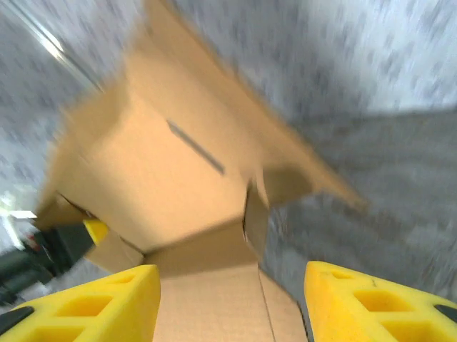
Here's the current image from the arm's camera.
right shift needed to reach the box located at (165, 172)? True or false?
Answer: False
Along the approach axis only, how far from the fingertips to the box located at (165, 172)? Use a full sentence.
Answer: Ignoring sideways offset, the box located at (165, 172) is ahead of the fingertips along the approach axis by 6.3 inches.
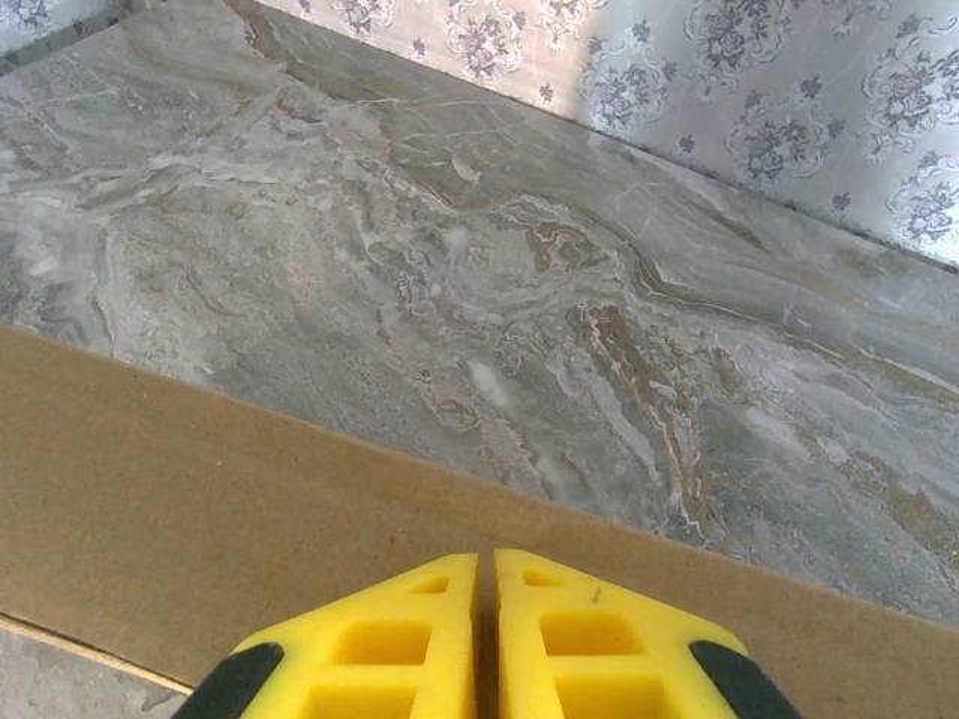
right shift needed to reach the paper box located at (225, 510)? True or false?
Answer: False
Along the approach axis only, how far from the fingertips to the paper box located at (225, 510)? Use a full sentence.
Answer: Ignoring sideways offset, the paper box located at (225, 510) is ahead of the fingertips along the approach axis by 0.9 inches.
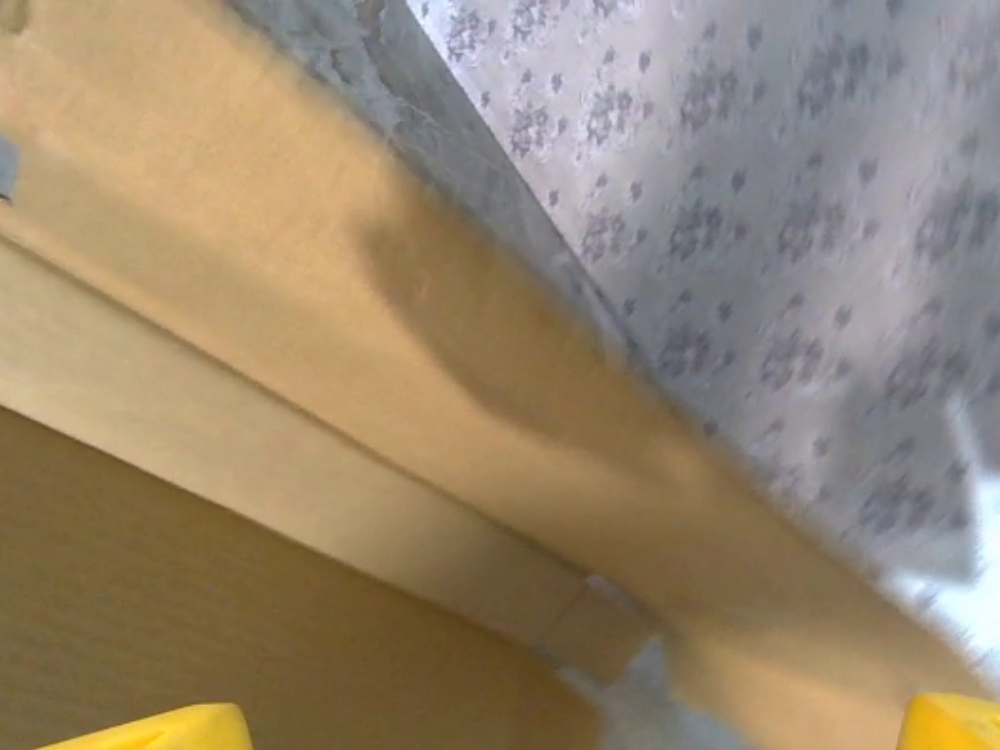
right shift needed to reach the box located at (247, 571)? True or false?
Answer: False
Along the approach axis only, how far from the fingertips to the box located at (247, 571)? Use a full sentence.
Answer: Ignoring sideways offset, the box located at (247, 571) is ahead of the fingertips along the approach axis by 6.8 inches.
